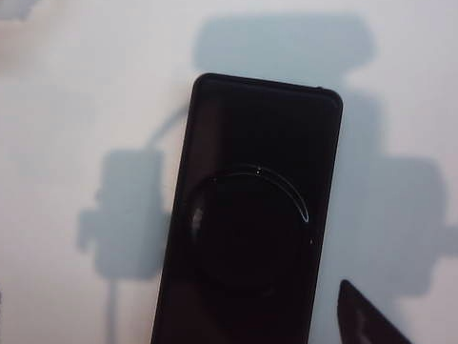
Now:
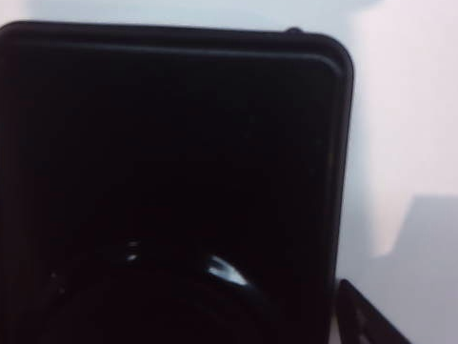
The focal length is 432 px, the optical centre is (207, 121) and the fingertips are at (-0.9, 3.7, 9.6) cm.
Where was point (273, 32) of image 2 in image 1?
[311, 87]
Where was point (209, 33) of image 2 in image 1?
[285, 81]
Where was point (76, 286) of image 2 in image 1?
[218, 179]
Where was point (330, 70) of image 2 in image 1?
[333, 105]
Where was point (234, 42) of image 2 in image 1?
[294, 85]
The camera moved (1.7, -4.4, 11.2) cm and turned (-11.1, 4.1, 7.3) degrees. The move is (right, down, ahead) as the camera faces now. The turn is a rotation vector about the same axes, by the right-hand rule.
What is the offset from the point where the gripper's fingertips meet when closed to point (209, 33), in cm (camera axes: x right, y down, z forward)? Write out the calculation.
Same point in image 1: (285, 81)
Lens distortion: small
Corrected for the turn = (285, 81) rotated by (11.1, -4.1, -7.3) degrees = (245, -13)
Disparity in y = -13 - 33 = -46 px
Pixels from centre = -13 - 121 = -134 px
Depth = (focal length × move down - pixels from centre × move ahead) / disparity = (432 × (-4.4) - (-134) × 11.2) / (-46) = (-1900.8 - (-1500.8)) / (-46) = -400 / (-46) = 8.7 cm
Right of the camera = (x - centre x) × depth / focal length = (209 - 207) × 8.7 / 432 = 0.0 cm
Down from the camera = (y - centre y) × depth / focal length = (33 - 121) × 8.7 / 432 = -1.8 cm
From the fingertips = (right, down, depth) - fingertips = (0.0, -1.8, 8.7) - (-0.9, 3.7, 9.6) = (0.9, -5.5, -0.9) cm
Between the fingers? no
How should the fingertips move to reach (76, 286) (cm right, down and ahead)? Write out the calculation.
Same point in image 1: (218, 179)
Lens distortion: small
Corrected for the turn = (218, 179) rotated by (11.1, -4.1, -7.3) degrees = (189, 95)
Disparity in y = 95 - 286 = -191 px
Pixels from centre = 95 - 121 = -26 px
Depth = (focal length × move down - pixels from centre × move ahead) / disparity = (432 × (-4.4) - (-26) × 11.2) / (-191) = (-1900.8 - (-291.2)) / (-191) = -1609.6 / (-191) = 8.4 cm
Right of the camera = (x - centre x) × depth / focal length = (76 - 207) × 8.4 / 432 = -2.5 cm
Down from the camera = (y - centre y) × depth / focal length = (286 - 121) × 8.4 / 432 = 3.2 cm
From the fingertips = (right, down, depth) - fingertips = (-2.5, 3.2, 8.4) - (-0.9, 3.7, 9.6) = (-1.6, -0.5, -1.2) cm
Between the fingers? maybe
